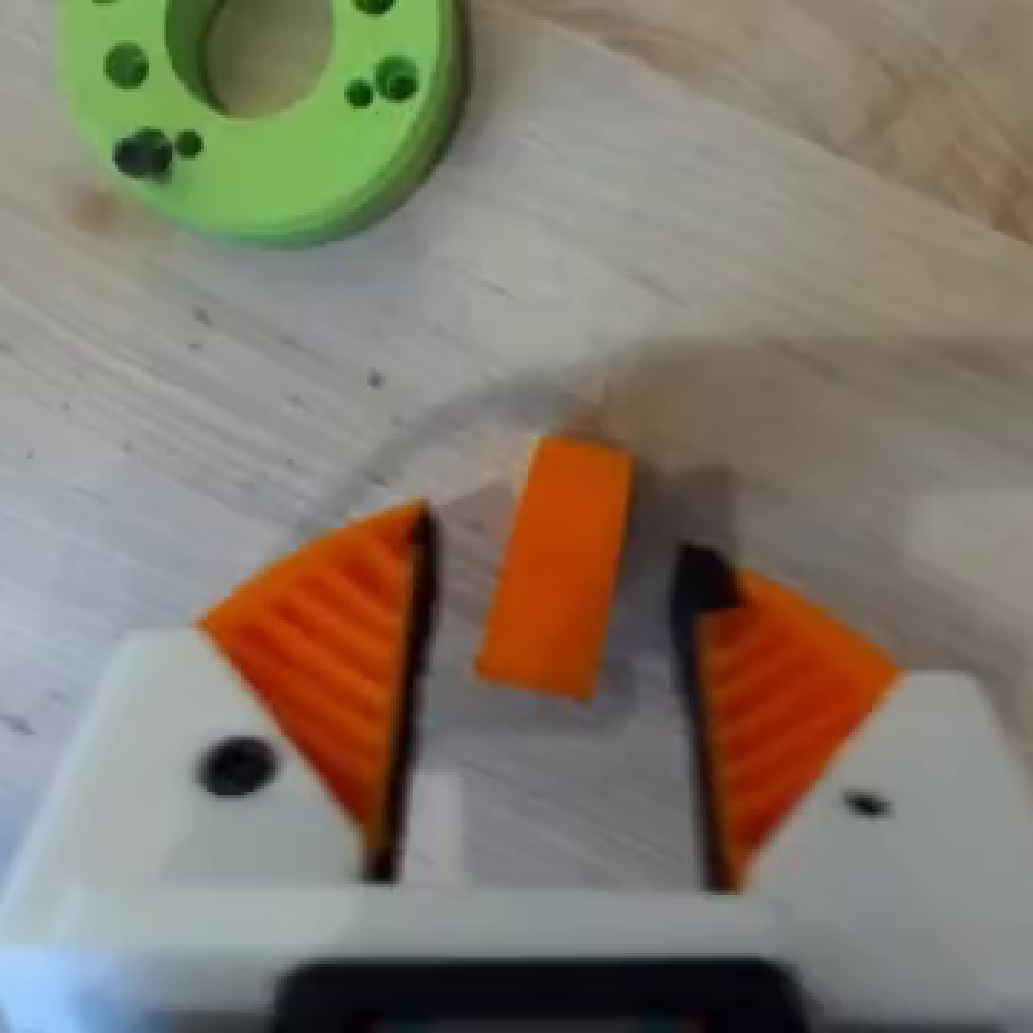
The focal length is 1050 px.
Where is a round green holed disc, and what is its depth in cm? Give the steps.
Position in the image: (288, 176)
Opposite edges: (81, 123), (454, 123)
Size in pixels = 454 − 81 = 373 px
True size ≈ 8.3 cm
Distance from the camera = focal length × true size ÷ size in pixels = 1050 × 8.3 ÷ 373 = 23.4 cm
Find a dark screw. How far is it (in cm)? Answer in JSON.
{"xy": [142, 153], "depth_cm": 22.9}
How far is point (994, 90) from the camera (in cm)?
24.0
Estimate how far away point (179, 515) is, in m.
0.26
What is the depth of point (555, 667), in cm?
17.3
